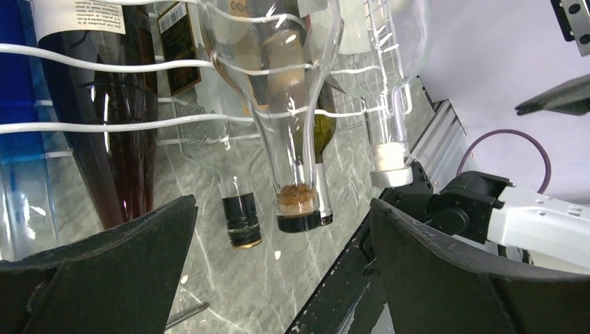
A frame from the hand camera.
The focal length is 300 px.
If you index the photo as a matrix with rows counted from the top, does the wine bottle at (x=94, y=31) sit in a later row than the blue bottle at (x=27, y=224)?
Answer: No
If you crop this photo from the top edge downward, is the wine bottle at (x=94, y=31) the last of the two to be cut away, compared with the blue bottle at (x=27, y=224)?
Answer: No
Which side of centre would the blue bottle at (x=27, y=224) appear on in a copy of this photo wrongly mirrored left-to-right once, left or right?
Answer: Right
